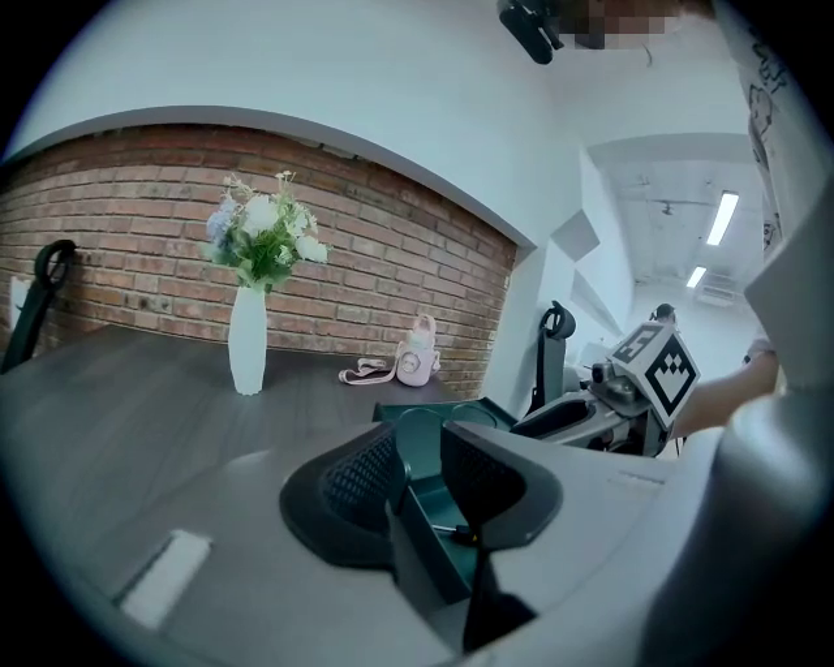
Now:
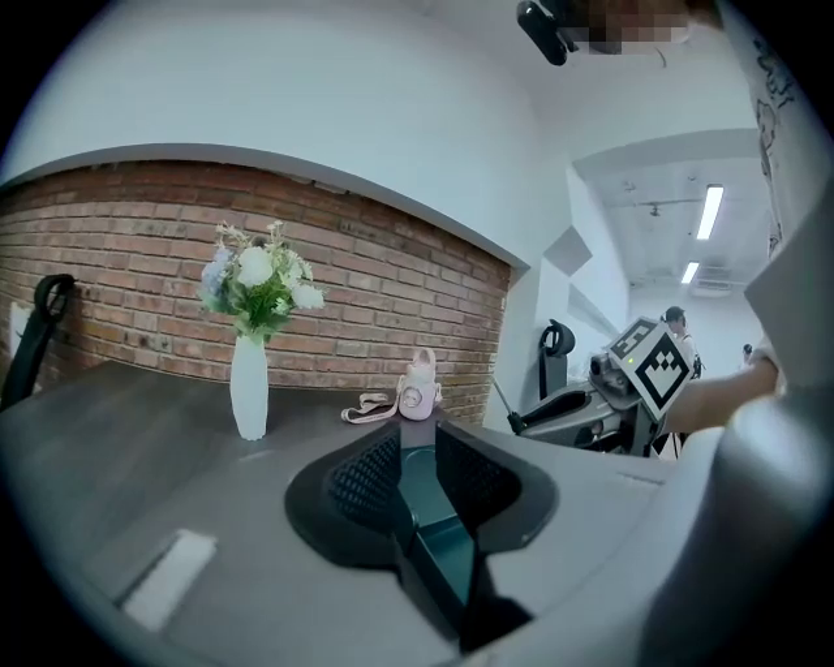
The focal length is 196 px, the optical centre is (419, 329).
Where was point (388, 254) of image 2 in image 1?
[394, 221]
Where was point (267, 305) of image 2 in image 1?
[271, 255]
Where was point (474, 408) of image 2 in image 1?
[471, 384]
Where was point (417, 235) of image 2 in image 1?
[424, 204]
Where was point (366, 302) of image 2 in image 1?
[369, 268]
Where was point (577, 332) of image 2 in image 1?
[579, 318]
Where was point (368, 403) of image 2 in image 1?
[366, 367]
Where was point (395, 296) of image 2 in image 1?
[398, 264]
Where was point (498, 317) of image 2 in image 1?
[500, 295]
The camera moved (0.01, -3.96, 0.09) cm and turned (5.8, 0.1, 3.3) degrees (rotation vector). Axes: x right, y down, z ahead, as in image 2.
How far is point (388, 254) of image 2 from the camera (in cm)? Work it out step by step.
Match in image 1: (394, 221)
Lens distortion: too large to triangulate
Depth ≈ 67.7 cm
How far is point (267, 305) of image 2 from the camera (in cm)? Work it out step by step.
Match in image 1: (271, 255)
Lens distortion: too large to triangulate
Depth ≈ 27.2 cm
